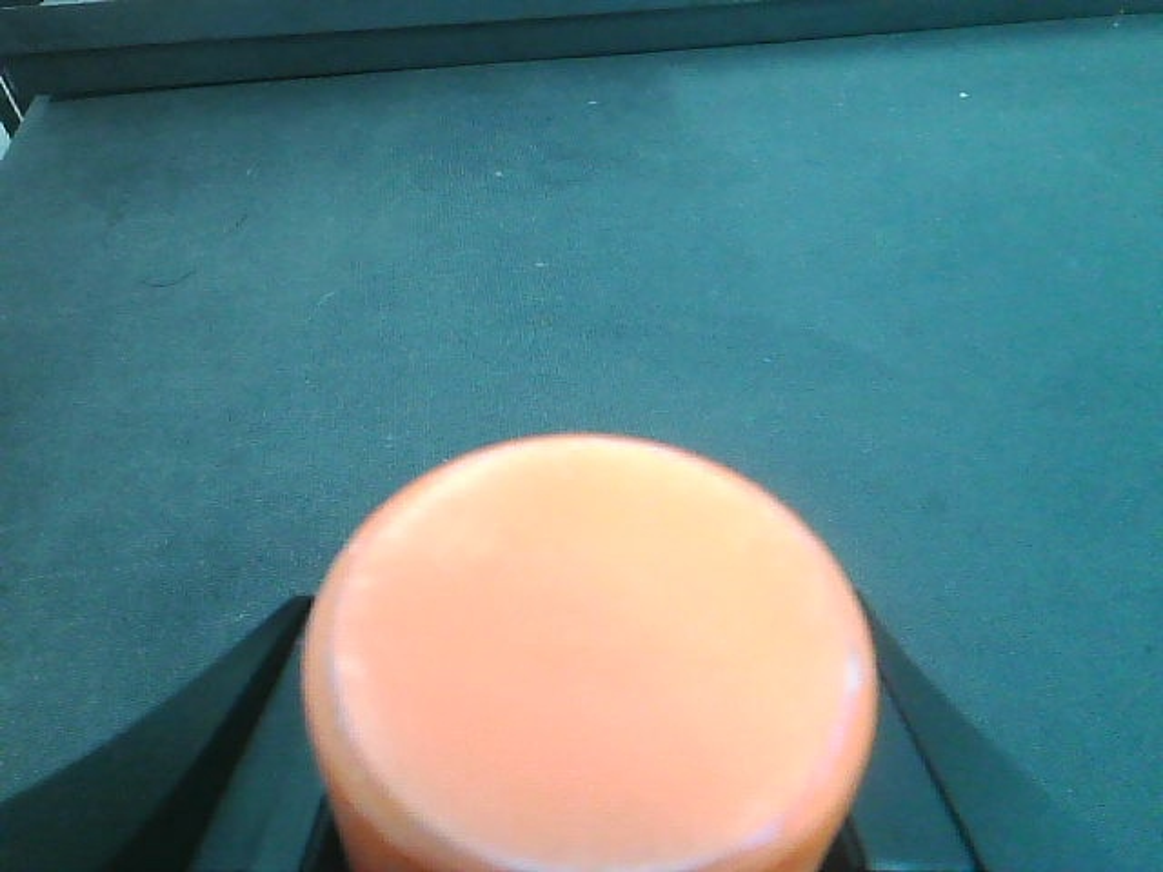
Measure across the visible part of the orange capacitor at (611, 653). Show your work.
Real span ≈ 5.0 cm
Edge pixels: (304, 653), (874, 653)
Span in the image = 874 - 304 = 570 px
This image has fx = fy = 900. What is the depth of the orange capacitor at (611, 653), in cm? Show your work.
Distance = focal length × real span / span in the image = 900 × 5.0 / 570 = 7.9 cm
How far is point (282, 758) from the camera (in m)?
0.089
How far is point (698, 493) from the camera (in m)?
0.093
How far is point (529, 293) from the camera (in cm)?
59.7
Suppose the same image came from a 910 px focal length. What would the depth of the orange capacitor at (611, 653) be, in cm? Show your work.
Distance = focal length × real span / span in the image = 910 × 5.0 / 570 = 8.0 cm
